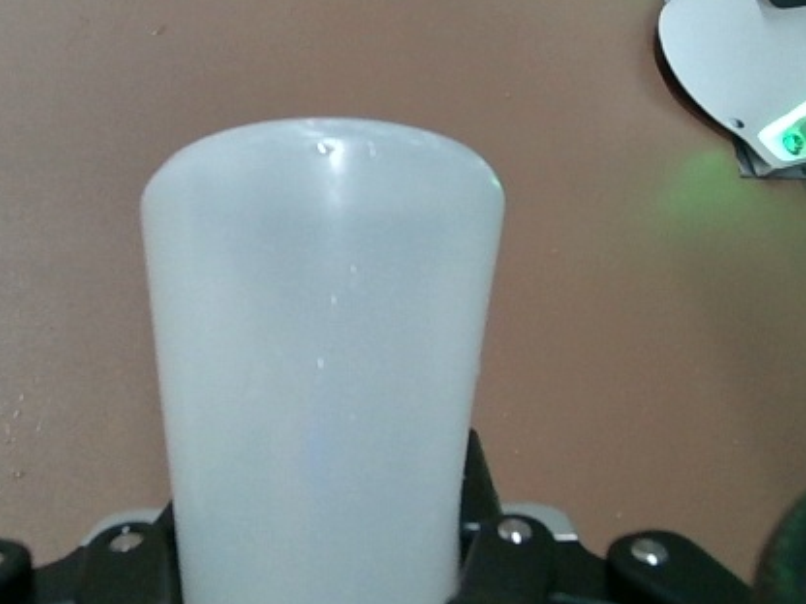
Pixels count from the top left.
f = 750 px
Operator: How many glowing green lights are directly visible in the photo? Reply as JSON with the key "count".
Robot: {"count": 1}
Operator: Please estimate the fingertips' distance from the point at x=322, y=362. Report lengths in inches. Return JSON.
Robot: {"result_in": 2.4}
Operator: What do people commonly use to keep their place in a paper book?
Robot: A bookmark
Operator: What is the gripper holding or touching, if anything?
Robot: A whitish, translucent cup-like container
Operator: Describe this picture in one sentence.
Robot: A cloudy white, tapered container stands between black gripper fingers above a brown surface, with part of a pale rounded device with a green light in the upper right corner.
